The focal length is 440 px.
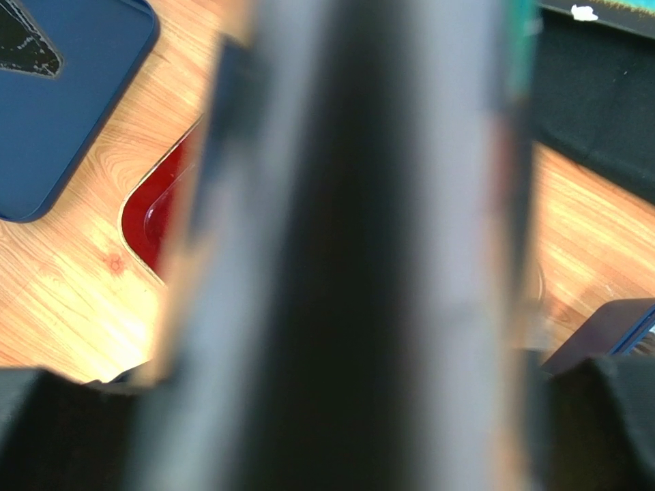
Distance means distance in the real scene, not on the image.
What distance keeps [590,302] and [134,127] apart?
1.088 feet

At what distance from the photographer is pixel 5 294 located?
308 mm

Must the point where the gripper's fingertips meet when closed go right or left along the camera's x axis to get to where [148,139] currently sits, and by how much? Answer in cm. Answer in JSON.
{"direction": "left", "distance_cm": 13.0}

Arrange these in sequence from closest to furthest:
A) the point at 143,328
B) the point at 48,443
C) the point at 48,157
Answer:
the point at 48,443, the point at 143,328, the point at 48,157

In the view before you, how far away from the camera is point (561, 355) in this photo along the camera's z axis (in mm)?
258

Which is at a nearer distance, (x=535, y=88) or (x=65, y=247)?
(x=535, y=88)

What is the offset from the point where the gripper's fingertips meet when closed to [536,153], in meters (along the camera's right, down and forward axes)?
(0.136, -0.078, 0.138)

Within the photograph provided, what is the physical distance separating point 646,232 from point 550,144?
0.083 meters

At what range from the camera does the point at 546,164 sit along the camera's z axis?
28.7 centimetres

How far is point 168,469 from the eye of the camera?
56mm

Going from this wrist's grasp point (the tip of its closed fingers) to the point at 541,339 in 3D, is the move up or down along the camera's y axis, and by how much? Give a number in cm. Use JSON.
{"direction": "down", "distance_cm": 4.3}

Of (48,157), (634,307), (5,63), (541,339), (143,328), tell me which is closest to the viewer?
(5,63)

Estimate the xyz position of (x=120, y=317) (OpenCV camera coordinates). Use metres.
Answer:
(-0.139, 0.049, 0.298)

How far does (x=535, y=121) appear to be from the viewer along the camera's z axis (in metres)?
0.281

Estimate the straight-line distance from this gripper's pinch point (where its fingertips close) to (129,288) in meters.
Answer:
0.204

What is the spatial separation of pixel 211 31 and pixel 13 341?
0.259 meters

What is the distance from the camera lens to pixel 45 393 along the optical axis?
0.111 feet

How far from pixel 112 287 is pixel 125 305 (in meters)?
0.016

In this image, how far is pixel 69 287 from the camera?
30.5cm

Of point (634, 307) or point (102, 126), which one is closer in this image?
point (634, 307)

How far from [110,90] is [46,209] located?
0.097 metres

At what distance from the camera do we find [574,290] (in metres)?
0.275

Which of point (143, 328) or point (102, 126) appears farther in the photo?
point (102, 126)

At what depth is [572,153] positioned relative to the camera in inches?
10.95

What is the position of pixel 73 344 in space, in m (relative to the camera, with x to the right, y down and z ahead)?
(-0.171, 0.067, 0.298)

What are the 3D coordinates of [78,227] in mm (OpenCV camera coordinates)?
(-174, -13, 310)
